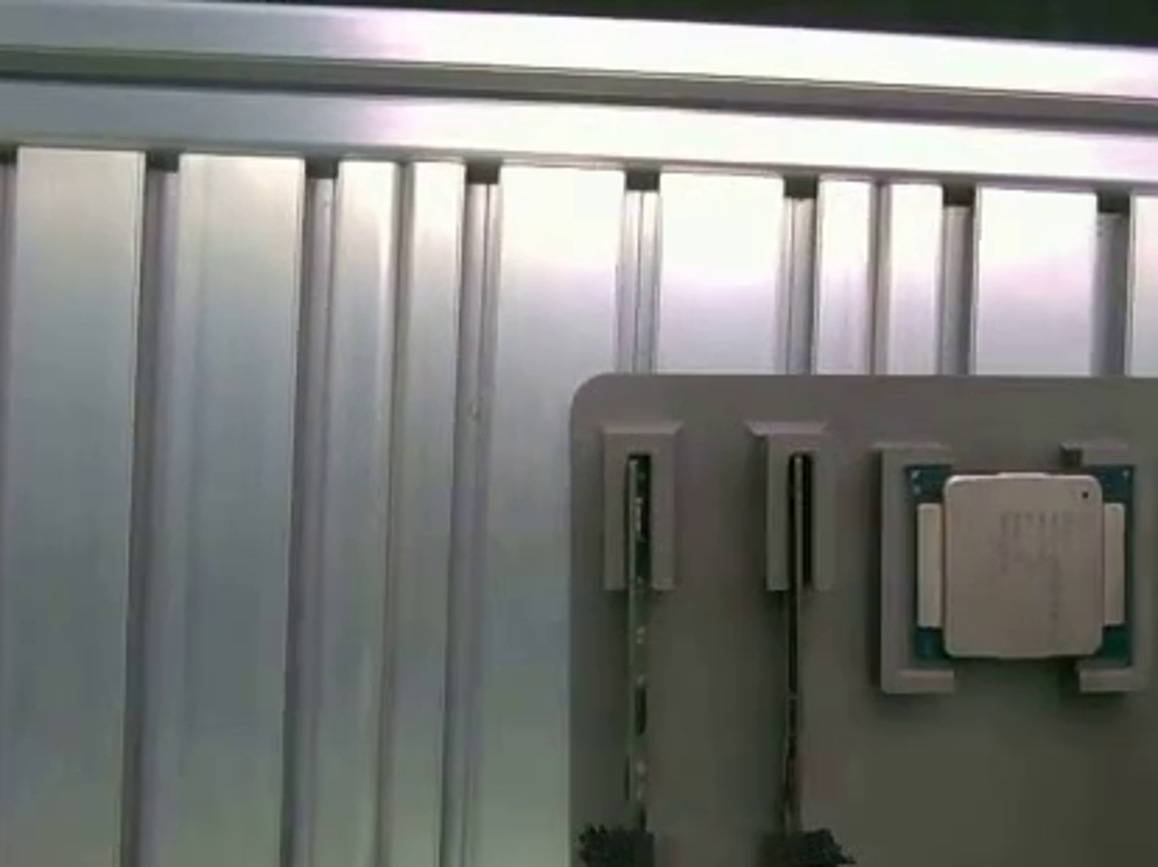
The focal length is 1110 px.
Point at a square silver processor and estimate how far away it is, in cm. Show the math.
Location: (1019, 532)
Endpoints: (1023, 476), (1023, 658)
Size in the image = 658 - 476 = 182 px
Actual size: about 4.2 cm
Distance from the camera = focal length * actual size / size in the image = 1110 * 4.2 / 182 = 25.6 cm
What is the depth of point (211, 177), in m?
0.272
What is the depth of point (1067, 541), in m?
0.256
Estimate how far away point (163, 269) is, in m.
0.274
